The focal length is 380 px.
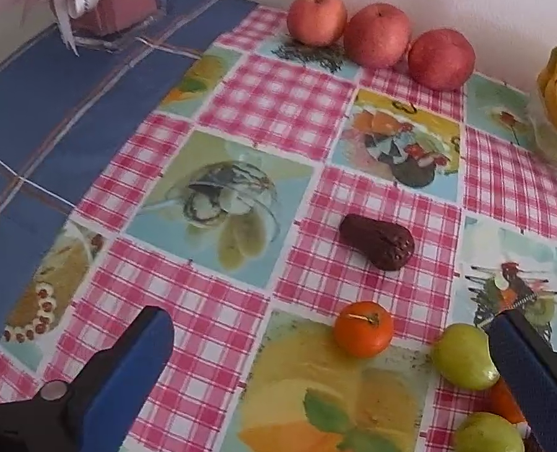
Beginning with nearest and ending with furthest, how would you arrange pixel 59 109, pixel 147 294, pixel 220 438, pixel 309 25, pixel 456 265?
pixel 220 438 < pixel 147 294 < pixel 456 265 < pixel 59 109 < pixel 309 25

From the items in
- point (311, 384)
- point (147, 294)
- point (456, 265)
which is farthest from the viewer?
point (456, 265)

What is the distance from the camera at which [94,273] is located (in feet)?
0.828

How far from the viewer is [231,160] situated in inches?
12.32

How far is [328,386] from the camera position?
22.3 cm

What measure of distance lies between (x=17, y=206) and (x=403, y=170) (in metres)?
0.342

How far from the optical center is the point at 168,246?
0.268 m

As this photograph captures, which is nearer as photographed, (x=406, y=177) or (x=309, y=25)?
(x=406, y=177)

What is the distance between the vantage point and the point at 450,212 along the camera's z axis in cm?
29.5

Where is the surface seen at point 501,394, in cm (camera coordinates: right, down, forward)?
(13.5, 11.0, 19.2)

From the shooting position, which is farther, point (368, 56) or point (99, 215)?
point (368, 56)

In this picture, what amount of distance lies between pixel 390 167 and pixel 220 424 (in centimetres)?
24.3

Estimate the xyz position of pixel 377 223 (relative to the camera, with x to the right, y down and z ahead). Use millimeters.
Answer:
(69, -2, 261)

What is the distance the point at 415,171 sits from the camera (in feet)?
1.036

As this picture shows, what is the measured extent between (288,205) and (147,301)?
12.8cm

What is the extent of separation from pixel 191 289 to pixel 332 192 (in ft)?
0.439

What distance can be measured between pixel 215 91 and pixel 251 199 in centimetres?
13.3

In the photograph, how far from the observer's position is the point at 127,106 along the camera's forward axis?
0.344m

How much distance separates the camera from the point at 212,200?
0.958ft

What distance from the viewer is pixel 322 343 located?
23.8 cm

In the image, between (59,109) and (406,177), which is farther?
(59,109)

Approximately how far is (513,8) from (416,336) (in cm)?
40.8

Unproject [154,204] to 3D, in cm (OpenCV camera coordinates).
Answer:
(-9.7, -1.5, 28.6)
